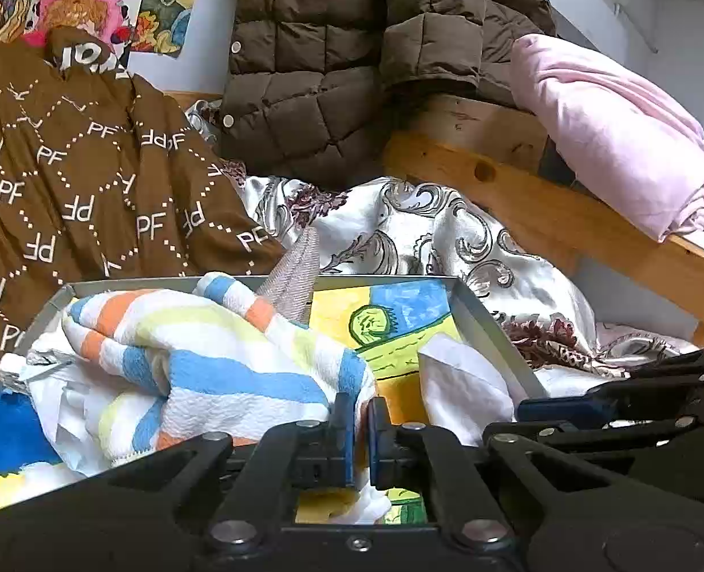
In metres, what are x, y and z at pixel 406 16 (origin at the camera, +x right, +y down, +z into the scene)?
(0.068, -0.350, 0.475)

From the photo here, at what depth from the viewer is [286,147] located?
619 mm

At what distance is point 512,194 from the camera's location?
45.1 cm

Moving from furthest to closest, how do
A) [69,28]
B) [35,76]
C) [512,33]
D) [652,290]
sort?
[512,33] > [69,28] > [35,76] > [652,290]

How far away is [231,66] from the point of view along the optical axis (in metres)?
0.652

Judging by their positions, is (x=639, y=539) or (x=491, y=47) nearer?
(x=639, y=539)

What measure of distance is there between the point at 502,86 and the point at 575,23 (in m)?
1.217

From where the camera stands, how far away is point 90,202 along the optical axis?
0.358 meters

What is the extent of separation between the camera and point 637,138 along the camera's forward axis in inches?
12.80

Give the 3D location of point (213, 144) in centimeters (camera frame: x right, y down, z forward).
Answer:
(-24.6, -25.3, 70.6)

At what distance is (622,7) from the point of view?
1622mm

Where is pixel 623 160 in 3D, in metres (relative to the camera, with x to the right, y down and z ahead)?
(0.248, -0.118, 0.326)

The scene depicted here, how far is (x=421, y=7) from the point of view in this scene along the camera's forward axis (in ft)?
1.496

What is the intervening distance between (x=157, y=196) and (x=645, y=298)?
0.485 meters

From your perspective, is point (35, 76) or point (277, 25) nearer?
point (35, 76)

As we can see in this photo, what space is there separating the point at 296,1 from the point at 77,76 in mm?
350

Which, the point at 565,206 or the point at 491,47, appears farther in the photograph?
the point at 491,47

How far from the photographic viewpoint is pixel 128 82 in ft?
1.610

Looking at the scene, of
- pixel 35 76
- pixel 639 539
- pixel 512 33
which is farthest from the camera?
pixel 512 33

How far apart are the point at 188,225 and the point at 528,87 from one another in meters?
0.381

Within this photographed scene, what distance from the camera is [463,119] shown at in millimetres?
531

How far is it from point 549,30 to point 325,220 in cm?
64.8

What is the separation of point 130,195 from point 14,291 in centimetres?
15.4
